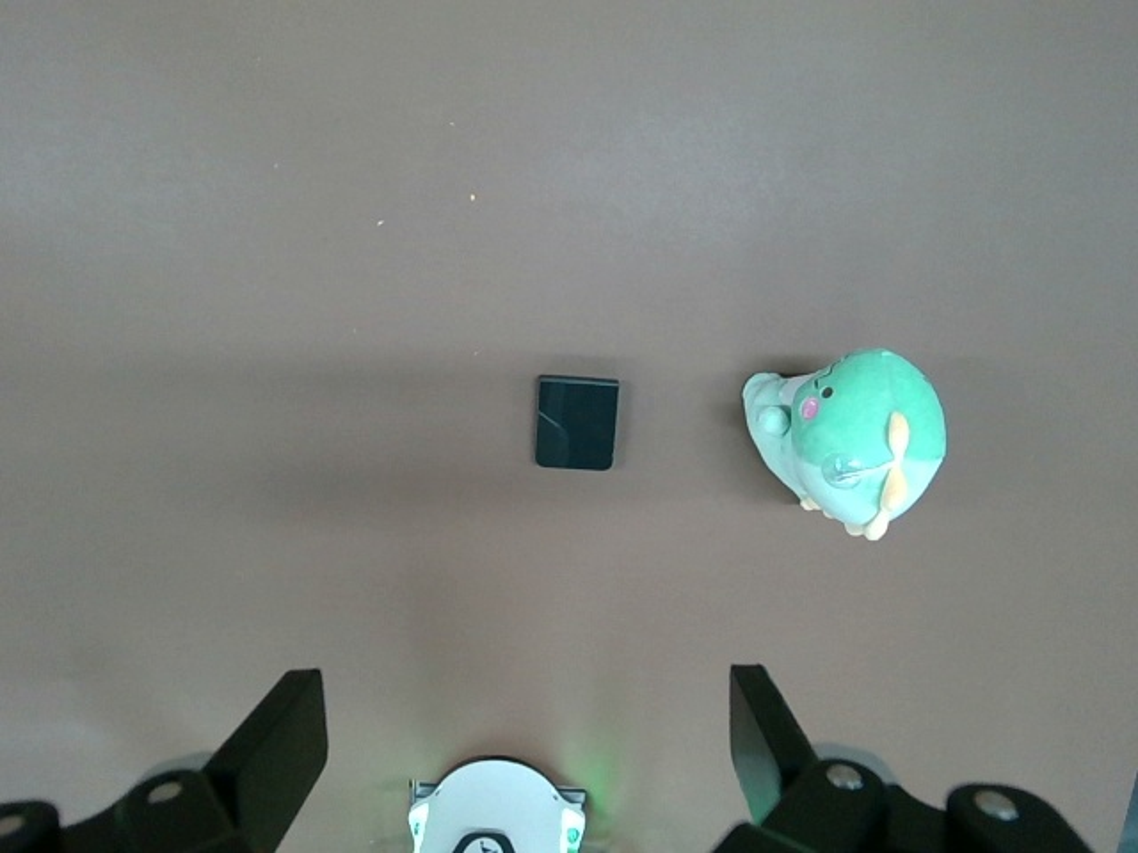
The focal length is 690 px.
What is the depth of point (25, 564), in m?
0.68
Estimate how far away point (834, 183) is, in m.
0.58
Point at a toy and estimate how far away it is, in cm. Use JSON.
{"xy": [850, 434], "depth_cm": 45.7}
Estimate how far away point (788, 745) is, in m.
0.12
